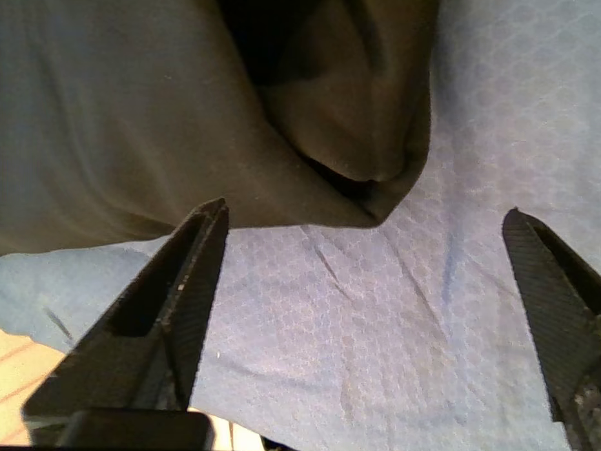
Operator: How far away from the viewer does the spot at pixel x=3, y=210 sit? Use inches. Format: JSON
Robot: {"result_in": 9.6}
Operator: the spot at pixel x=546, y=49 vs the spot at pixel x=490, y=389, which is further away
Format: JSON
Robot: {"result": "spot at pixel x=490, y=389"}
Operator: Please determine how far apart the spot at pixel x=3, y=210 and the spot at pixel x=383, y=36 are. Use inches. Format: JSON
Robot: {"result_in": 9.0}
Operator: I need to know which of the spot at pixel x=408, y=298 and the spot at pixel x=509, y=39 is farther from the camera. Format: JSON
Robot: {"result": "spot at pixel x=408, y=298"}
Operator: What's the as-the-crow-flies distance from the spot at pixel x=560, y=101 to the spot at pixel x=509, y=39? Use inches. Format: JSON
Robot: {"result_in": 1.1}
